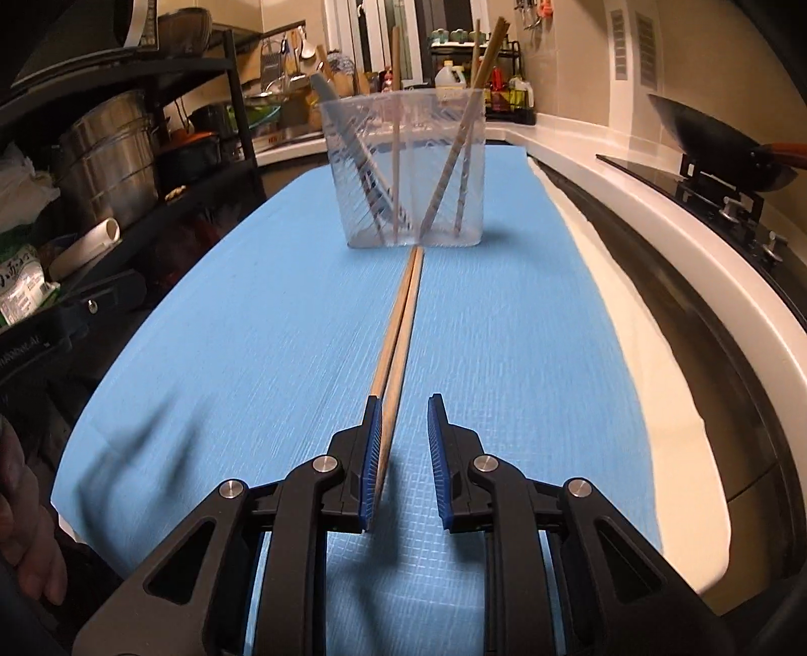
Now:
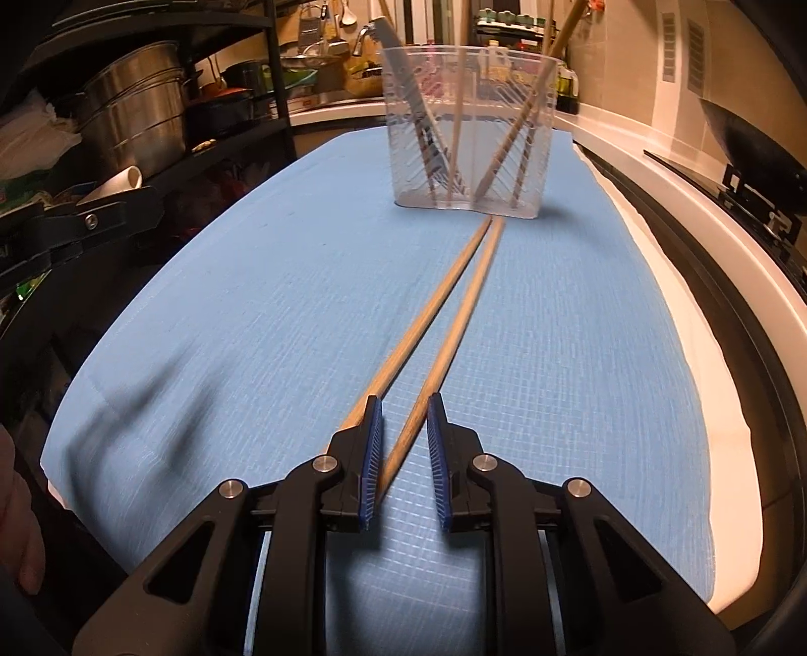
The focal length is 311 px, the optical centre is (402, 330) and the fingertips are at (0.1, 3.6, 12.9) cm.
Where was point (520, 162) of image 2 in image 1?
[458, 196]
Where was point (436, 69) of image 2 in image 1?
[372, 115]
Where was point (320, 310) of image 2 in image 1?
[281, 354]
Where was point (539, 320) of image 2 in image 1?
[470, 345]
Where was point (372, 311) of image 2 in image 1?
[324, 352]
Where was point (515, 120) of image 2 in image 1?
[447, 158]
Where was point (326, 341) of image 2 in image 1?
[286, 381]
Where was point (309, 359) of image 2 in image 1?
[273, 397]
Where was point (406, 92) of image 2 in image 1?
[346, 141]
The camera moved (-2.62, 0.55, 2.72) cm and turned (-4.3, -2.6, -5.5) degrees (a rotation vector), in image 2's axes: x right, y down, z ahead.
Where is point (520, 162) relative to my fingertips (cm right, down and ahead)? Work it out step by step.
Match in image 1: (458, 196)
Lens distortion: too large to triangulate
Depth ≈ 22.5 cm
Right of the camera ≈ 10.1 cm
Down from the camera ≈ -14.5 cm
From the fingertips = (right, down, depth) − fingertips = (10.1, -14.5, 22.5) − (0.1, 3.6, 12.9) = (10.0, -18.1, 9.6) cm
Would the fingertips close on that exact spot? no
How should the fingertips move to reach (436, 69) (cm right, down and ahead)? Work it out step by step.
Match in image 1: (372, 115)
Lens distortion: too large to triangulate
Depth ≈ 17.9 cm
Right of the camera ≈ 2.7 cm
Down from the camera ≈ -20.6 cm
From the fingertips = (right, down, depth) − fingertips = (2.7, -20.6, 17.9) − (0.1, 3.6, 12.9) = (2.6, -24.2, 5.0) cm
Would the fingertips close on that exact spot? no
